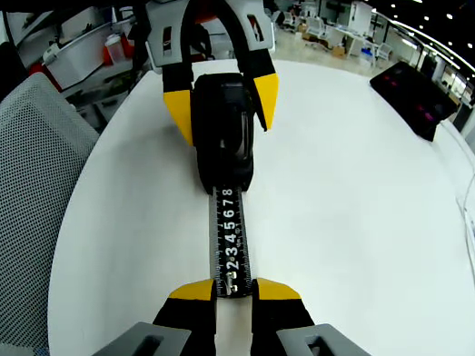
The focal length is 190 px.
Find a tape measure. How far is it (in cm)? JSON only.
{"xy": [233, 280], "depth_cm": 11.5}
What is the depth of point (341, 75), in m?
0.38
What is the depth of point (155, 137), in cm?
23.1
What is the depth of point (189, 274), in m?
0.13
